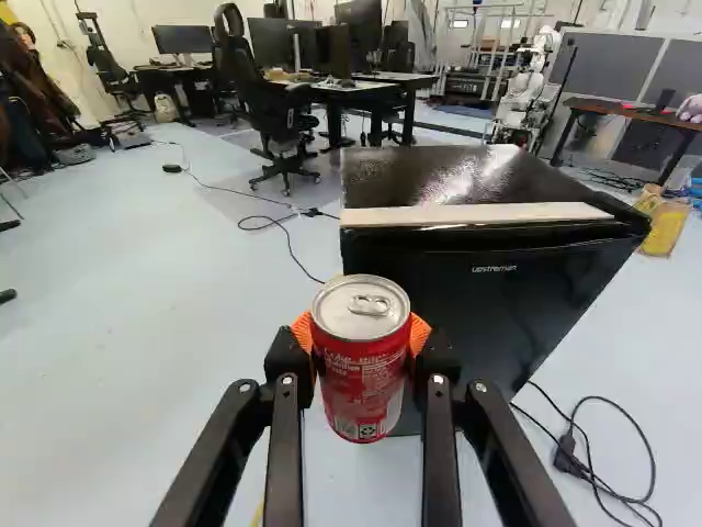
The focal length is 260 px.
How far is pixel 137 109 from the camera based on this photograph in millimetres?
4643

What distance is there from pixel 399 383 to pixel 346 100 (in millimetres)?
1892

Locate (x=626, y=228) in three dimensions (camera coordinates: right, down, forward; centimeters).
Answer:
(40.5, -7.5, 38.8)

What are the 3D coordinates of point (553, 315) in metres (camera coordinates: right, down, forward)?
(0.368, 0.072, 0.496)

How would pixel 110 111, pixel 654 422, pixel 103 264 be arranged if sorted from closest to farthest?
pixel 654 422, pixel 103 264, pixel 110 111

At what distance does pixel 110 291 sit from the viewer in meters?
1.382

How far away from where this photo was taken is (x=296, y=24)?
2249 mm

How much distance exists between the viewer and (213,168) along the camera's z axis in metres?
2.739

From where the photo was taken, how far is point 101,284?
4.661ft

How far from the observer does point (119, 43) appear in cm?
395.8

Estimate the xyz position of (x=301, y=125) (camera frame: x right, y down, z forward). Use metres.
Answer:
(-0.472, -1.199, 2.053)

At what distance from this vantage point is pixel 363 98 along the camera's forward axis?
1.602 meters

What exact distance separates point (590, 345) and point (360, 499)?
1168mm

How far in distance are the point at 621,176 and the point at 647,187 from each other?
3.699ft

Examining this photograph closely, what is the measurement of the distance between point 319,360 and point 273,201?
224.6 cm

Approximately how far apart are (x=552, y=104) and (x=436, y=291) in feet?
10.827

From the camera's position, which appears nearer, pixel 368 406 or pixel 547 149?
pixel 368 406

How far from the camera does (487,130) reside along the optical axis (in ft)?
9.585

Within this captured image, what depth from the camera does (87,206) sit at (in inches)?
83.77

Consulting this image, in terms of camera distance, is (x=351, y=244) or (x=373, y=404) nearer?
(x=373, y=404)

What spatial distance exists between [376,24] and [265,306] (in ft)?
7.005

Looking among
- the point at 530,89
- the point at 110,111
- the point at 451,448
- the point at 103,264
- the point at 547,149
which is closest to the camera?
the point at 451,448
